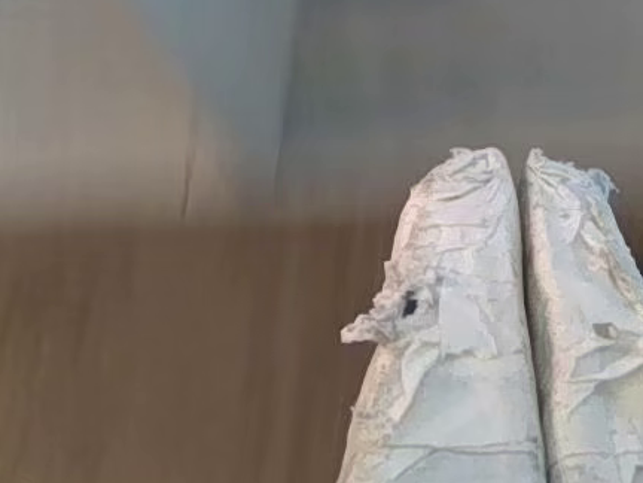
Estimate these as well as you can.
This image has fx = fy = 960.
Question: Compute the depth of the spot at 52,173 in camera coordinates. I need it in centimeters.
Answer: 108.7

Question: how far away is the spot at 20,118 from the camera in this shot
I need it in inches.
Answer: 44.6

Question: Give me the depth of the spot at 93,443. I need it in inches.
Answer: 37.0

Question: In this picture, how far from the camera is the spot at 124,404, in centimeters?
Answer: 94.6

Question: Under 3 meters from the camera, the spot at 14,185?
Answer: Yes.

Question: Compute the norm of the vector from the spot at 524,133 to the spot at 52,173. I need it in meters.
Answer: 0.516

